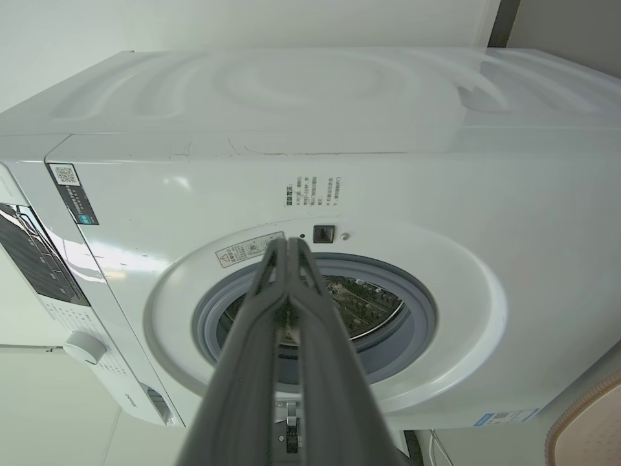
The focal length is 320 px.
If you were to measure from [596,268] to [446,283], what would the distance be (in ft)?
0.528

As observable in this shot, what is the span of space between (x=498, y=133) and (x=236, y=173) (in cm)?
24.1

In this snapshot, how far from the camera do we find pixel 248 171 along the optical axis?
0.870ft

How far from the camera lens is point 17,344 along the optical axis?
4.218 feet

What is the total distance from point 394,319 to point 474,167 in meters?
0.356

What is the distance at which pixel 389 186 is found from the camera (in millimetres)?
285

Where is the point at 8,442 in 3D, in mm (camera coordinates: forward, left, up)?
(1027, 1090, -763)

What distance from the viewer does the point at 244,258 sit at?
357 millimetres

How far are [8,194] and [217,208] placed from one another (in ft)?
0.647

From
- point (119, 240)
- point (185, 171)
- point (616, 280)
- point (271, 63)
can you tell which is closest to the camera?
point (185, 171)

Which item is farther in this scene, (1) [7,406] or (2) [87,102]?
(1) [7,406]

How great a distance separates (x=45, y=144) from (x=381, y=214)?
1.026 ft

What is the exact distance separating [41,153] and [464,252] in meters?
0.419

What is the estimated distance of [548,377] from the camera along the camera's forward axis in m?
0.551

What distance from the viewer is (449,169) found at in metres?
0.280

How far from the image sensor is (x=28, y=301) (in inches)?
44.16

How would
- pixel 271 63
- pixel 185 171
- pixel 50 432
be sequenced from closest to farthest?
pixel 185 171 → pixel 271 63 → pixel 50 432

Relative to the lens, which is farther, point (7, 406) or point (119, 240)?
point (7, 406)

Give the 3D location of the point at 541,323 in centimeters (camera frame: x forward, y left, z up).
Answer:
(44.1, -30.2, -11.9)

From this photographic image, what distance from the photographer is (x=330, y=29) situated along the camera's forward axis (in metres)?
0.723

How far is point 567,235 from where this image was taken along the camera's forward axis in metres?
0.341

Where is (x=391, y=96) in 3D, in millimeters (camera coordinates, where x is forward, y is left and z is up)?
(391, -95, 164)

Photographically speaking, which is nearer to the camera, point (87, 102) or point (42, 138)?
point (42, 138)
